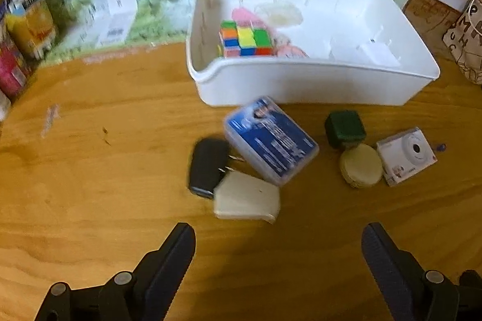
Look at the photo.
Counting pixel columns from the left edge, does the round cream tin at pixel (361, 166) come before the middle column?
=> no
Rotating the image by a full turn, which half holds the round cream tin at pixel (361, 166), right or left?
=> right
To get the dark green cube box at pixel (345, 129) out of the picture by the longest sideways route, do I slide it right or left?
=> left
